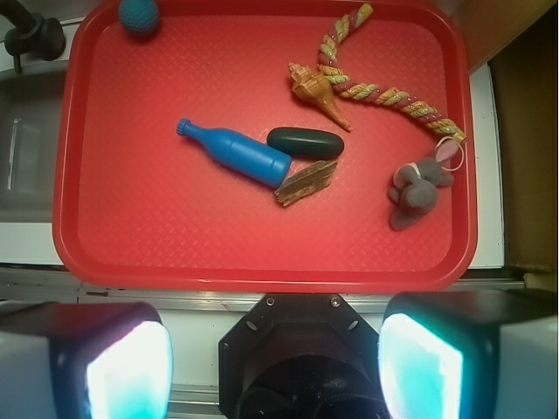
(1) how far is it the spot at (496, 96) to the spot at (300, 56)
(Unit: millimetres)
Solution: 214 mm.
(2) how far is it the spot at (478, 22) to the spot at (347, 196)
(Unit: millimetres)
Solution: 208 mm.
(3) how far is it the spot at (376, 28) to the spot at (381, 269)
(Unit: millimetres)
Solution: 249 mm.
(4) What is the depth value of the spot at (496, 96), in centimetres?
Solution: 28.5 cm.
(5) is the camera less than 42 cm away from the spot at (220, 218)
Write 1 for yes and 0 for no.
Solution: 1
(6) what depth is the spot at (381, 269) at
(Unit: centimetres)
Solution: 27.7 cm.
